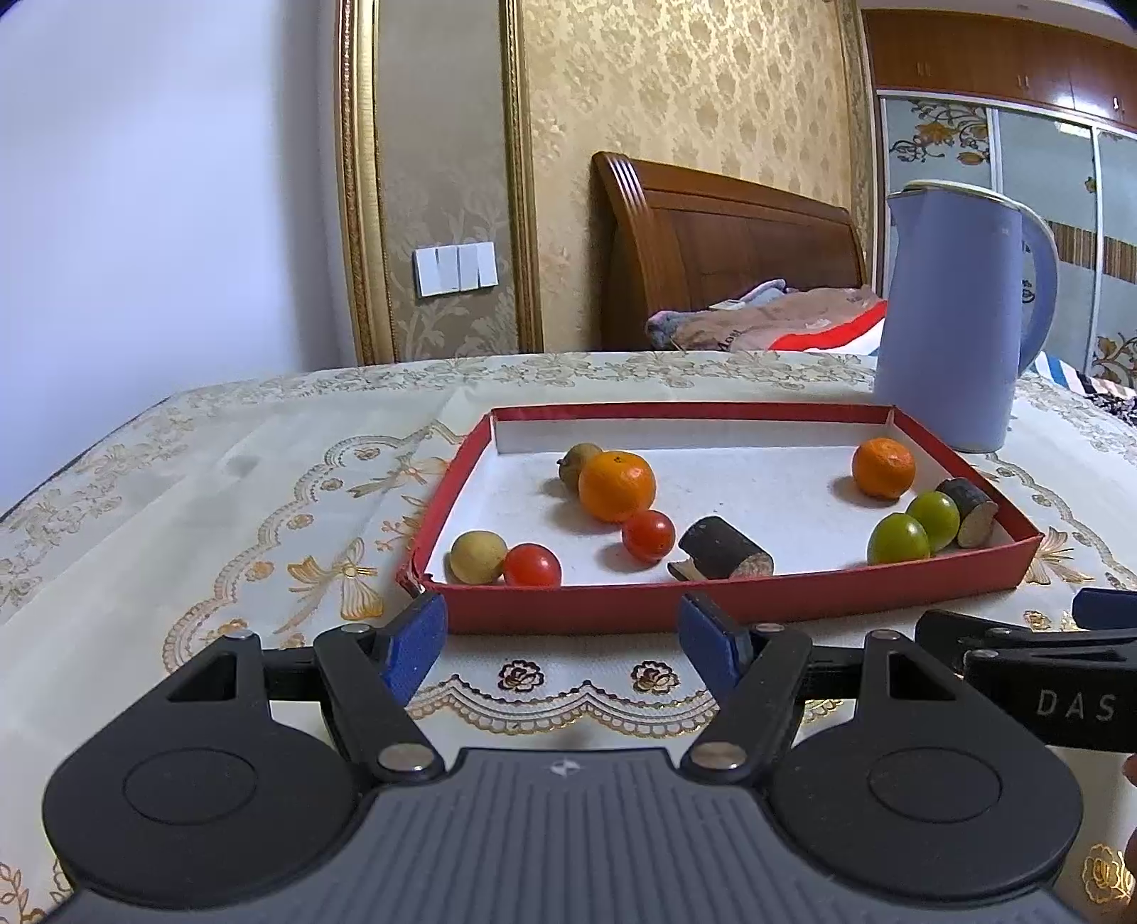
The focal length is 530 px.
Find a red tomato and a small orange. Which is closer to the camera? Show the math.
Red tomato: at (531, 566), depth ≈ 23.6 cm
Small orange: at (617, 482), depth ≈ 29.2 cm
Depths: 23.6 < 29.2
Answer: red tomato
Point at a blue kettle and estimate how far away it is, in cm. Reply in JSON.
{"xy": [957, 345], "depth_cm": 35.9}
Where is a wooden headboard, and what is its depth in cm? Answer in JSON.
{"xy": [701, 239], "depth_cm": 137.0}
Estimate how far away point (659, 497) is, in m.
0.331
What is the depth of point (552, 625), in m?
0.219
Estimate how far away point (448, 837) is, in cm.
4.6
